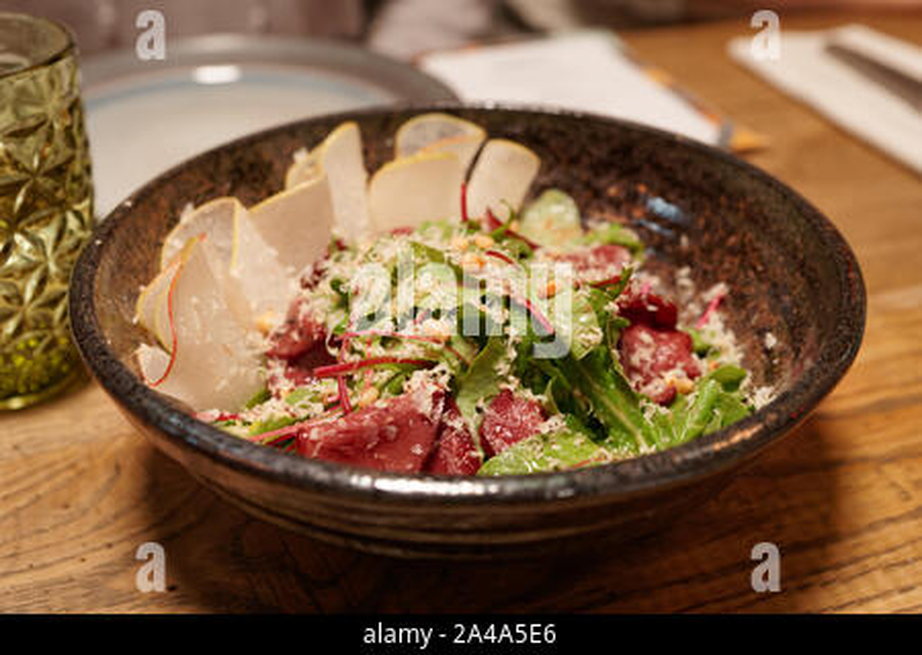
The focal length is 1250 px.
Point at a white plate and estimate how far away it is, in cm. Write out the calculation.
Pixel: (222, 97)
Edges: (87, 125), (435, 80)
Apparent span = sqrt((435 - 87)^2 + (125 - 80)^2) = 351 px
Physical span: about 16.4 cm
Depth = focal length * physical span / apparent span = 1250 * 16.4 / 351 = 58.4 cm
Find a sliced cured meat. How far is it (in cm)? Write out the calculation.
Pixel: (380, 434)
Edges: (298, 451), (439, 420)
Apparent span = sqrt((439 - 298)^2 + (451 - 420)^2) = 144 px
Physical span: about 4.0 cm
Depth = focal length * physical span / apparent span = 1250 * 4.0 / 144 = 34.7 cm
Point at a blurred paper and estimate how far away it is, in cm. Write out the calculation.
Pixel: (572, 80)
Edges: (425, 56), (720, 123)
Apparent span = sqrt((720 - 425)^2 + (123 - 56)^2) = 303 px
Physical span: about 16.3 cm
Depth = focal length * physical span / apparent span = 1250 * 16.3 / 303 = 67.2 cm
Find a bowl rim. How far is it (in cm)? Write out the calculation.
Pixel: (482, 488)
Edges: (89, 365), (845, 371)
Apparent span = sqrt((845 - 89)^2 + (371 - 365)^2) = 756 px
Physical span: about 18.1 cm
Depth = focal length * physical span / apparent span = 1250 * 18.1 / 756 = 29.9 cm
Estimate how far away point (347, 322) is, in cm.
38.0
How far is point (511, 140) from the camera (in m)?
0.458
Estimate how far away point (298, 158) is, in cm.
43.5
